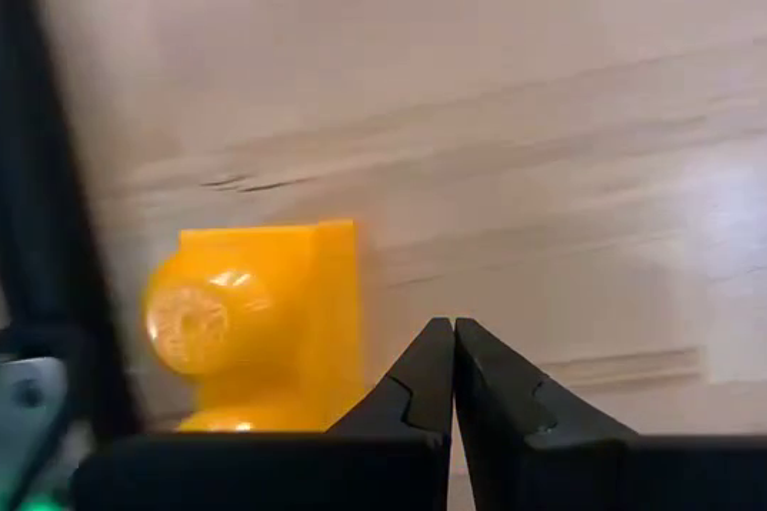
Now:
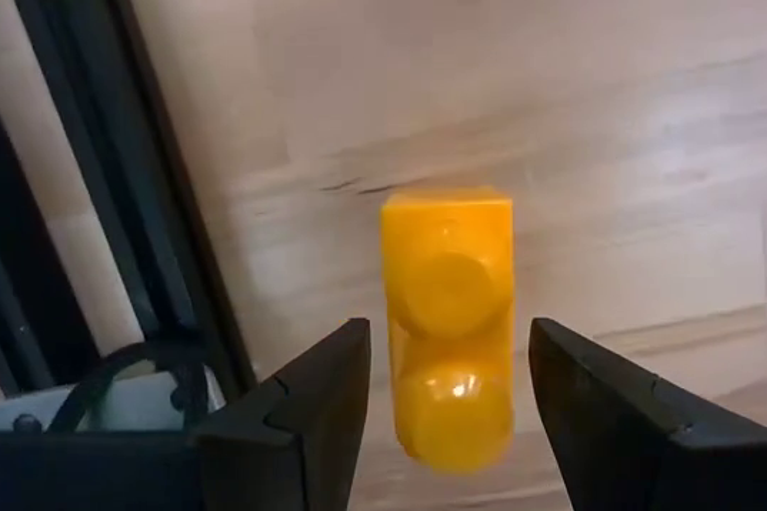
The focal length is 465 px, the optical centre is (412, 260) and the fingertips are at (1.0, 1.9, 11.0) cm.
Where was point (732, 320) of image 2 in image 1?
[652, 363]
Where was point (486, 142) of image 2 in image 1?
[372, 143]
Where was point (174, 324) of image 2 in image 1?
[30, 309]
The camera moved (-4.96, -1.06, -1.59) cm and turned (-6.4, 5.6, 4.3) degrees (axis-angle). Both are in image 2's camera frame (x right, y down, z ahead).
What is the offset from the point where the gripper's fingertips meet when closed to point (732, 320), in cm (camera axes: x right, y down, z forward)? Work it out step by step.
Same point in image 1: (652, 363)
Lens distortion: small
Without the rotation = (652, 363) rotated by (6.4, -5.6, -4.3) degrees = (598, 291)
Disparity in x = 598 - 732 = -134 px
Pixels from centre = 598 - 412 = 186 px
Depth = (focal length * move right - pixels from centre * move ahead) / disparity = (465 * (-4.96) - 186 * (-1.59)) / (-134) = (-2306.4 - (-295.74)) / (-134) = -2010.66 / (-134) = 15.0 cm
Right of the camera = (x - centre x) * depth / focal length = (732 - 412) * 15.0 / 465 = 10.3 cm
Down from the camera = (y - centre y) * depth / focal length = (320 - 260) * 15.0 / 465 = 1.9 cm
Offset = (right, down, depth) - fingertips = (10.3, 1.9, 15.0) - (1.0, 1.9, 11.0) = (9.3, 0.0, 4.0) cm
Between the fingers? no
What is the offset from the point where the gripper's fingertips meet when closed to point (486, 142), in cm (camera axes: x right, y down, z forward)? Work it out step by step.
Same point in image 1: (372, 143)
Lens distortion: small
Without the rotation = (372, 143) rotated by (6.4, -5.6, -4.3) degrees = (312, 89)
Disparity in x = 312 - 486 = -174 px
Pixels from centre = 312 - 412 = -100 px
Depth = (focal length * move right - pixels from centre * move ahead) / disparity = (465 * (-4.96) - (-100) * (-1.59)) / (-174) = (-2306.4 - 159) / (-174) = -2465.4 / (-174) = 14.2 cm
Right of the camera = (x - centre x) * depth / focal length = (486 - 412) * 14.2 / 465 = 2.3 cm
Down from the camera = (y - centre y) * depth / focal length = (142 - 260) * 14.2 / 465 = -3.6 cm
Offset = (right, down, depth) - fingertips = (2.3, -3.6, 14.2) - (1.0, 1.9, 11.0) = (1.3, -5.5, 3.2) cm
Between the fingers? no
